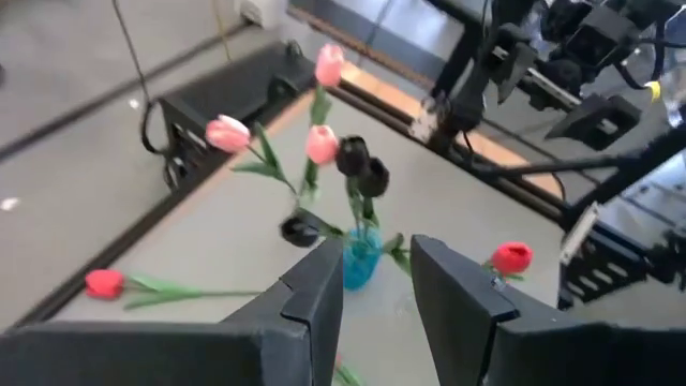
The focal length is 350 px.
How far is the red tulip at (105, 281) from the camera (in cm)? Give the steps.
Actual size: about 4.1 cm
Edges: (105, 269), (105, 298)
Size in the image = 298 - 269 = 29 px
Depth = focal length * actual size / size in the image = 350 * 4.1 / 29 = 49.5 cm
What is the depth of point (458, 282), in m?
0.07
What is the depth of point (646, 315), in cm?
166.0
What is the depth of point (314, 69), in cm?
140.3
